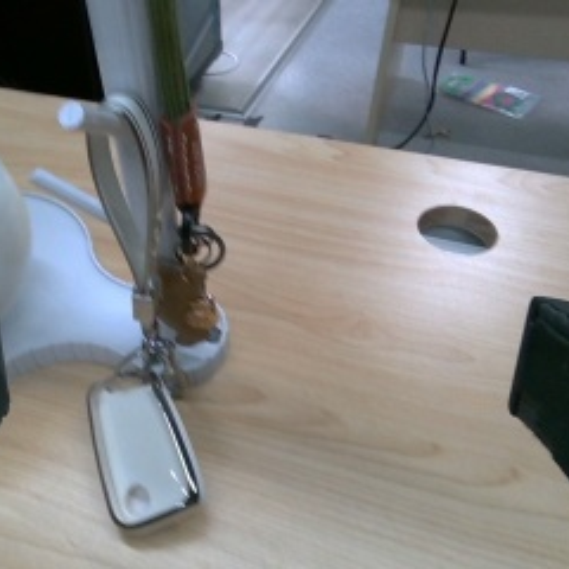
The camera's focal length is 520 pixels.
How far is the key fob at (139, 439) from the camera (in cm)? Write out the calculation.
True size ≈ 7.0 cm
Edge pixels: (122, 376), (163, 525)
Size in pixels = √((163 − 122)² + (525 − 376)²) = 155 px
Distance from the camera = focal length × true size ÷ size in pixels = 520 × 7.0 ÷ 155 = 23.5 cm
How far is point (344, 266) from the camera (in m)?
0.318
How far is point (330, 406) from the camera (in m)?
0.251
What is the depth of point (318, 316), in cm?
29.1
